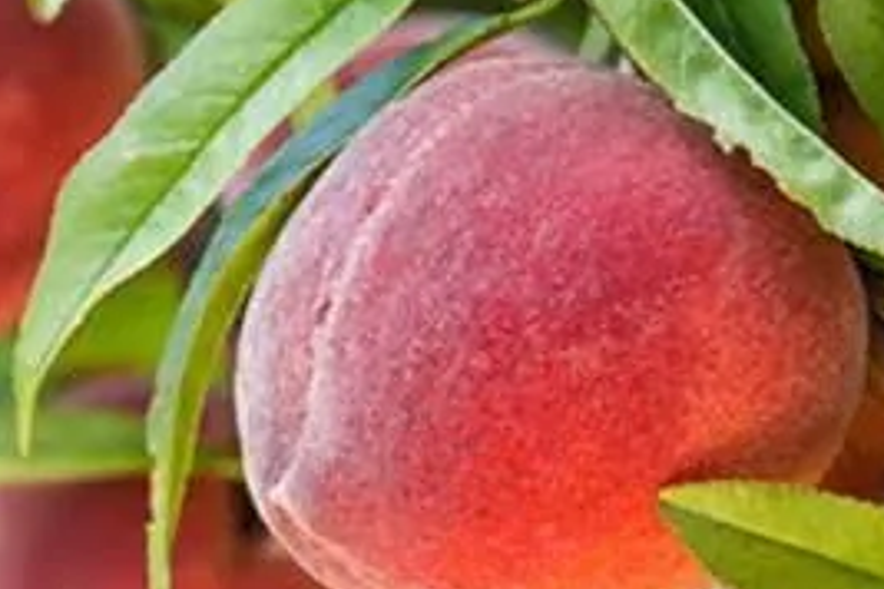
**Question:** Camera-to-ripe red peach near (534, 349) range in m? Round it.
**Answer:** 0.67 metres

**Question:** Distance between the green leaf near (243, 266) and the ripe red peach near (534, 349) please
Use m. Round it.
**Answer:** 0.05 metres

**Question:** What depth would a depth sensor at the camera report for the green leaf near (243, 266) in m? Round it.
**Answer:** 0.71 metres

